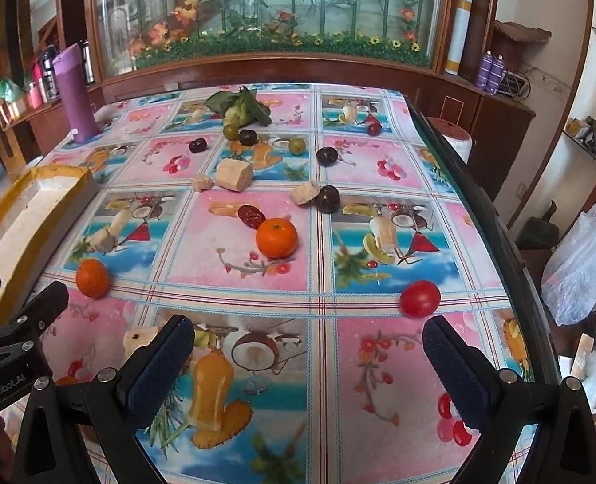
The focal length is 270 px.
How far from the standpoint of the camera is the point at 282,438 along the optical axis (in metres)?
0.139

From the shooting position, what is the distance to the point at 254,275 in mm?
226

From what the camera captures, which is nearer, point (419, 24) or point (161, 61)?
point (419, 24)

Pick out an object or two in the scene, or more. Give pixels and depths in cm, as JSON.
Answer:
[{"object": "small red tomato", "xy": [420, 298], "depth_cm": 18.5}]

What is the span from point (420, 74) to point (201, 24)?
43.50 inches

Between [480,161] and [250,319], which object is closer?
[250,319]

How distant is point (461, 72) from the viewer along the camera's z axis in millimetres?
1106

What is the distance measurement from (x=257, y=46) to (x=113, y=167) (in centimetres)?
106.7

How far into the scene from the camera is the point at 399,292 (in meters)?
0.216

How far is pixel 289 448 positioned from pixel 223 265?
0.517 feet

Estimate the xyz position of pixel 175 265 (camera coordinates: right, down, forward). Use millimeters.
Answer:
(-111, 22, 230)

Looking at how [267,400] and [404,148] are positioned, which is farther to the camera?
[404,148]

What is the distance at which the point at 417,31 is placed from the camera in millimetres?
949

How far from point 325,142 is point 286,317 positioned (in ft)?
0.921

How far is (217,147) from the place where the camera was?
0.372 metres

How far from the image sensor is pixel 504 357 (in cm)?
16.5

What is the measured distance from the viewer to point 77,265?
222 millimetres

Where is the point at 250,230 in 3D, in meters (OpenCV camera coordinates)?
(-0.045, -0.011, 0.261)
